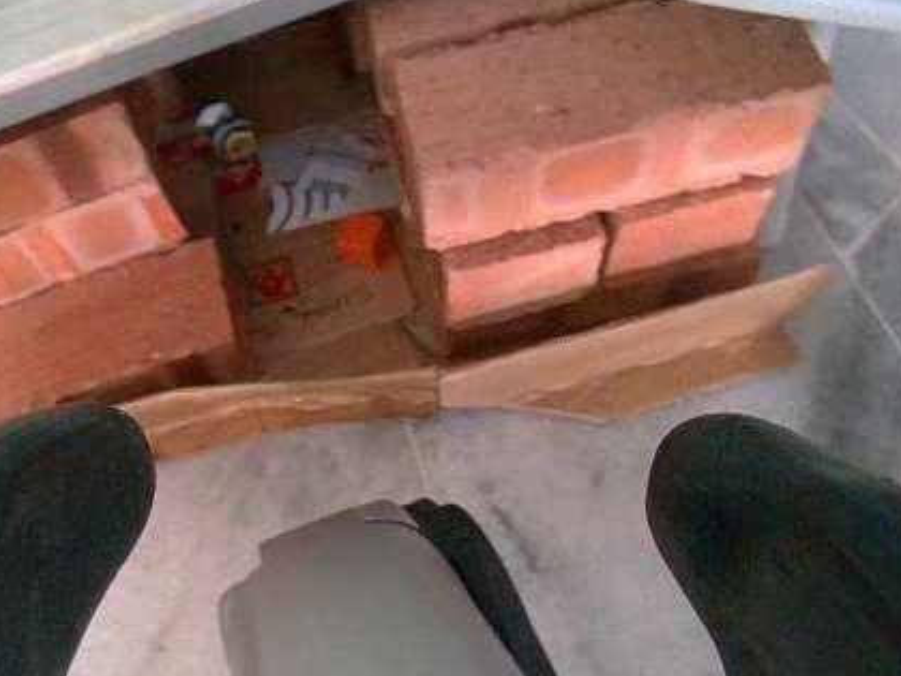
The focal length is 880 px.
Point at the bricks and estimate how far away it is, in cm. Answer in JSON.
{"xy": [588, 125], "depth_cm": 41.7}
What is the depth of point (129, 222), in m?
0.56
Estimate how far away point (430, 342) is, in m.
0.59
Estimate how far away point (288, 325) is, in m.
0.61
